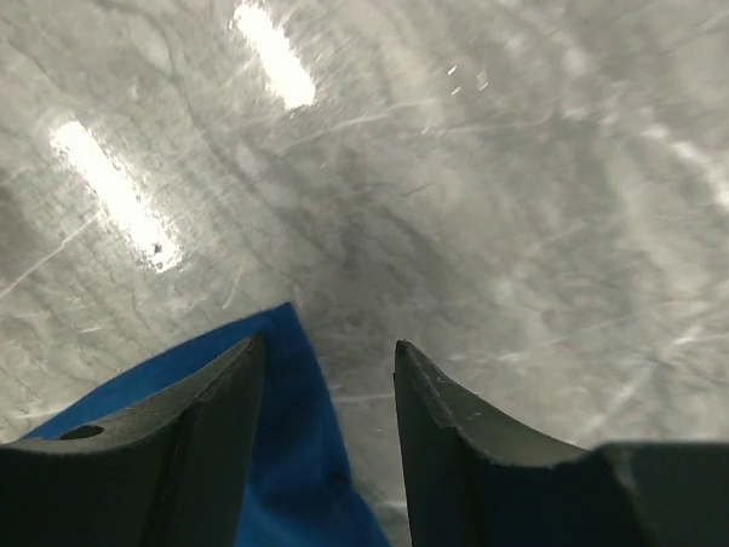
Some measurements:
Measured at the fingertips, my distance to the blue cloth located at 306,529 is 7.6 cm.
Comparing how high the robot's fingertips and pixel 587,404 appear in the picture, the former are higher.
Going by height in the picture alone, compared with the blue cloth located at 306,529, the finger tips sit higher.
